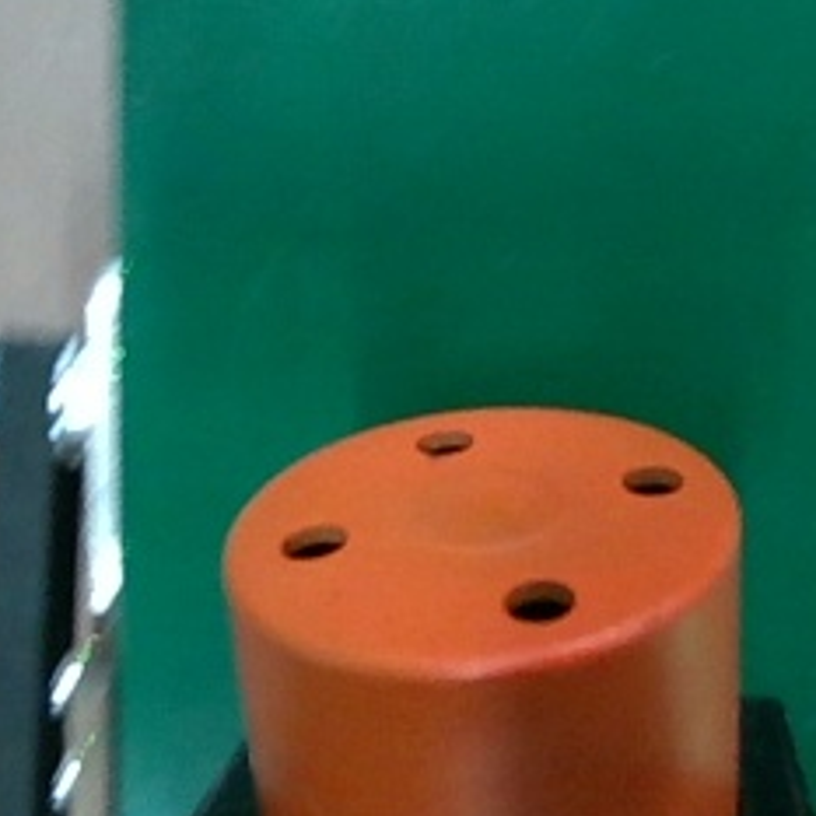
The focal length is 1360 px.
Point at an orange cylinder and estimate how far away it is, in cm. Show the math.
Position in the image: (485, 600)
Edges: (250, 745), (737, 745)
Span in the image = 737 - 250 = 487 px
Physical span ≈ 4.3 cm
Depth = focal length * physical span / span in the image = 1360 * 4.3 / 487 = 12.0 cm
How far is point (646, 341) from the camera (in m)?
0.195
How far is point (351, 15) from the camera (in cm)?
18.5
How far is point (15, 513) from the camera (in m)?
0.212
